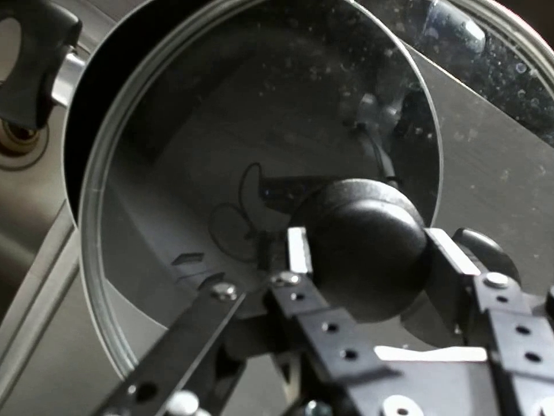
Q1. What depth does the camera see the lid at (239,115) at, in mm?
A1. I'd say 210mm.

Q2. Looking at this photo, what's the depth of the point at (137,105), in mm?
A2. It's about 206mm away.

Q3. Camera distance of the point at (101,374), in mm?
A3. That's 441mm.

